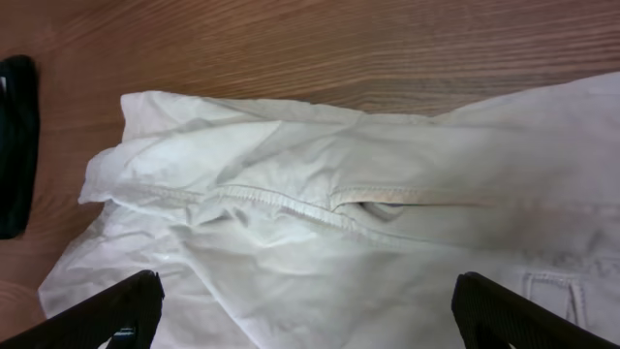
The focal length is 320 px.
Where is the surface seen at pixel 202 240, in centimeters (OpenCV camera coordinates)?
(-9.1, 5.9, 27.4)

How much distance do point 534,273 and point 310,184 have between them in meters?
0.155

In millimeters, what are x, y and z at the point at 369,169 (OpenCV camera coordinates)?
(45, -3, 225)

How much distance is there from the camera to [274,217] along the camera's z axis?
0.808ft

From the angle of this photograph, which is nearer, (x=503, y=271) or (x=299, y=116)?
(x=503, y=271)

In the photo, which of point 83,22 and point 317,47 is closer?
point 317,47

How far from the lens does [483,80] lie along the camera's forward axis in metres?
0.227

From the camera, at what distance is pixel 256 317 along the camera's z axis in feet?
0.772

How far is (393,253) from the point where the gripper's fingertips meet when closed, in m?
0.146

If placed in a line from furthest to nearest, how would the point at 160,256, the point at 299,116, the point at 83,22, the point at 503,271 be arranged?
the point at 83,22 → the point at 160,256 → the point at 299,116 → the point at 503,271

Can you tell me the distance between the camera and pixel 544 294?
193 millimetres

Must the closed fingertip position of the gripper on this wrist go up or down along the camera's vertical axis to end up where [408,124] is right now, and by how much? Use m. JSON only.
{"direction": "up", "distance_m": 0.072}

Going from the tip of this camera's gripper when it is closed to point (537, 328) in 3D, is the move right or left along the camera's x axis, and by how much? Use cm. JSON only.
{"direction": "right", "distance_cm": 4.6}

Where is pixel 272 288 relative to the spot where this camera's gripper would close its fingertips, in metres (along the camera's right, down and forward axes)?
(-0.027, 0.055, 0.151)

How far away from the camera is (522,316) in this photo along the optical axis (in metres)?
0.066

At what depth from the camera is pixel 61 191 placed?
0.410 m

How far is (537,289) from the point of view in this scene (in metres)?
0.194

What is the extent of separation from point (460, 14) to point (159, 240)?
1.060ft

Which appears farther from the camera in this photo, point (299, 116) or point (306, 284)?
point (299, 116)

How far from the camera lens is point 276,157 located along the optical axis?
0.809ft

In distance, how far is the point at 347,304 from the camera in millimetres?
227

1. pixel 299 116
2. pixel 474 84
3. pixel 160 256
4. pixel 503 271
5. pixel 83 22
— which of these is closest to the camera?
pixel 503 271

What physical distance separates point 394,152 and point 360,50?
0.100m

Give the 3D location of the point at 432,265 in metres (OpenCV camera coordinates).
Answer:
(0.086, 0.063, 0.215)

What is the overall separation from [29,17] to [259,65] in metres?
0.443

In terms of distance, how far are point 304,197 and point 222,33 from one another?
0.209m

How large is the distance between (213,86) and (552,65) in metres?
0.289
